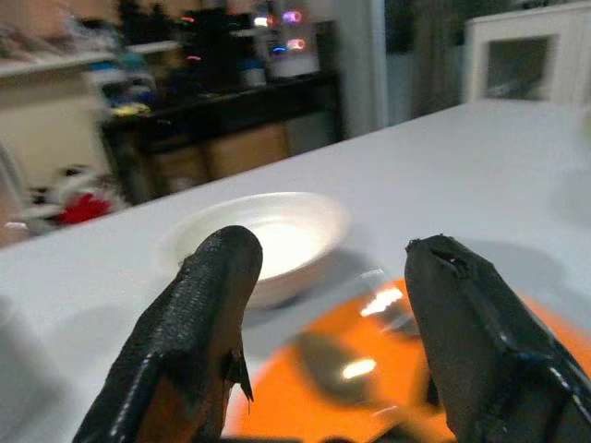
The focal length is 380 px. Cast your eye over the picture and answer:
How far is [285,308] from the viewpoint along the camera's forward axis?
0.333 m

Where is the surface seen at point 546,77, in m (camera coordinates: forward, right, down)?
(1.051, 0.696, -0.405)

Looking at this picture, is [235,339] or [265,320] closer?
[235,339]

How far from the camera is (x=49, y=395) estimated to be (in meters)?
0.277

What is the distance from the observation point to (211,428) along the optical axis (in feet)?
0.229

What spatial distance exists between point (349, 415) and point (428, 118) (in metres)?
0.820

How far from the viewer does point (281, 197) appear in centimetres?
39.8

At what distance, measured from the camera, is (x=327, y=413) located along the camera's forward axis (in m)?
0.225

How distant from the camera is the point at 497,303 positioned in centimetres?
6.7

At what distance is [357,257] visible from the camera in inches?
15.32

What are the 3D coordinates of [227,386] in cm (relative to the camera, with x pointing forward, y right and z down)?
(7.7, -1.4, 3.4)

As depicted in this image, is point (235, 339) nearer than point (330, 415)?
Yes

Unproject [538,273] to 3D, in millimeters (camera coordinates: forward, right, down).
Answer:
(328, 211, 46)

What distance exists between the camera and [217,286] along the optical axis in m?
0.071

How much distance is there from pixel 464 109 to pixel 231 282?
0.973m

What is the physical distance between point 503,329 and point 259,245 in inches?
2.54

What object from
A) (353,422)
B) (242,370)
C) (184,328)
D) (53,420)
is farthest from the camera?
(53,420)

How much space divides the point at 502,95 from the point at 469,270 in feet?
4.536

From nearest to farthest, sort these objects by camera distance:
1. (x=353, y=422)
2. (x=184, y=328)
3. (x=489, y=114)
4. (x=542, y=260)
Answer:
(x=184, y=328) < (x=353, y=422) < (x=542, y=260) < (x=489, y=114)

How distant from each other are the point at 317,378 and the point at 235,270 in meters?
0.188

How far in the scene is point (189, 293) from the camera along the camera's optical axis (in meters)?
0.068

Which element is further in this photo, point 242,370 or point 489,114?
point 489,114

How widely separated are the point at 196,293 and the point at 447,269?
51 mm
